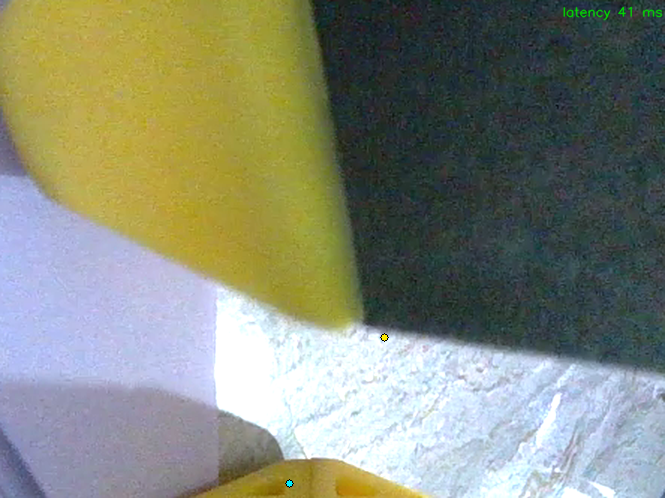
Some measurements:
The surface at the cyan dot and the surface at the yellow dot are 3.5 cm apart.
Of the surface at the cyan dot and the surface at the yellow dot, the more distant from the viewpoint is the surface at the yellow dot.
